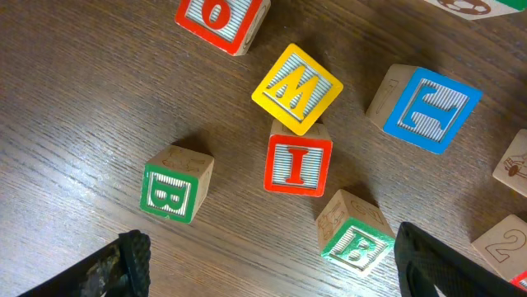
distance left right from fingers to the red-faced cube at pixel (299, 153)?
Looks like 1.8 cm to the right.

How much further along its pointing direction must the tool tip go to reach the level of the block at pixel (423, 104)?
Around 4.0 cm to go.

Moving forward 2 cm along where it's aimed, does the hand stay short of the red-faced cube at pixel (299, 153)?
yes

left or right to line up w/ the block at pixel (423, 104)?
The answer is right.

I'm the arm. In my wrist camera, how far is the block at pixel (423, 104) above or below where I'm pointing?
Approximately 3.9 cm up.

